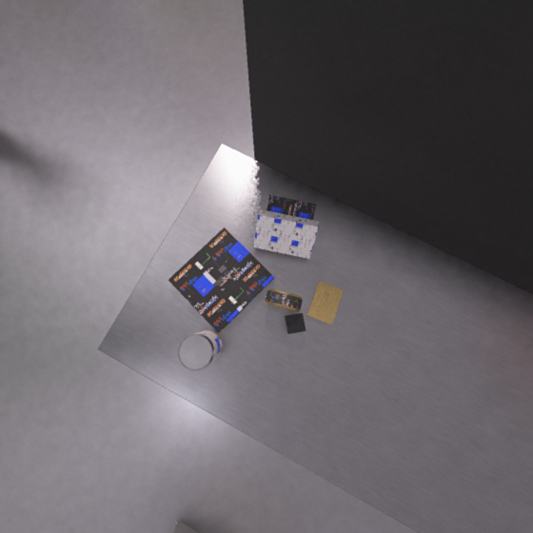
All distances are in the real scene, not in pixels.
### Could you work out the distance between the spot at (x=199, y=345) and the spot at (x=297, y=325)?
22.2 cm

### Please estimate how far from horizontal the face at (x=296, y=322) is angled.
0°

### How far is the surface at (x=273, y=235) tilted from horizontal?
46°

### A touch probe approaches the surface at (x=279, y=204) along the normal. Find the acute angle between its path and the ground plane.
90°

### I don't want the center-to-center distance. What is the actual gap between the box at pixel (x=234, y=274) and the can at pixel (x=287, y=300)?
1.4 cm

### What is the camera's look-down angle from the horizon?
80°

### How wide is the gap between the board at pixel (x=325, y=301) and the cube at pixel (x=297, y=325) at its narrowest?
1.4 cm

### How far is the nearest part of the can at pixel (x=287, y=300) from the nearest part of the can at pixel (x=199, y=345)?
13.7 cm

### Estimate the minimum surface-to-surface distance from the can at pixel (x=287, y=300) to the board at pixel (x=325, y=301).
3.2 cm

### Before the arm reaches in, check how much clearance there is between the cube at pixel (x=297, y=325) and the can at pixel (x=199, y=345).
15.9 cm

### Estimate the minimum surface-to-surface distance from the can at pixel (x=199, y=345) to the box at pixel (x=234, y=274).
0.7 cm

